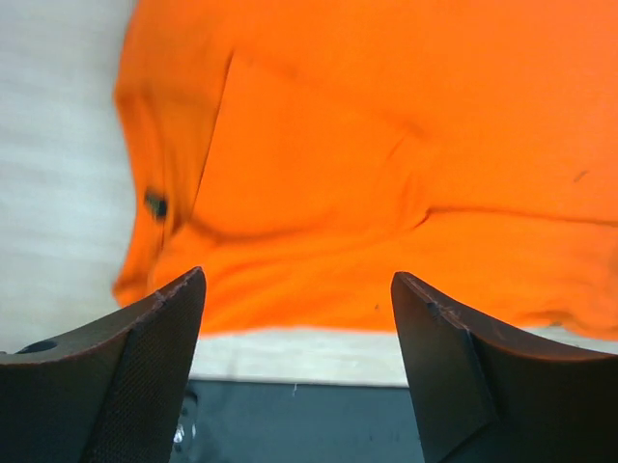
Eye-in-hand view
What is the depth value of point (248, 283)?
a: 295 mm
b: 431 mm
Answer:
a
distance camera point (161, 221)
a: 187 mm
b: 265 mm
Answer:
b
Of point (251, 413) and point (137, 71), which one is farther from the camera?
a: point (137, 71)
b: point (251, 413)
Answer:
b
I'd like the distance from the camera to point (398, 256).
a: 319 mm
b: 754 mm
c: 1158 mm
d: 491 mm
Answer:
a
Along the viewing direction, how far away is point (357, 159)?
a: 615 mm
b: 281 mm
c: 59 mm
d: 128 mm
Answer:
b
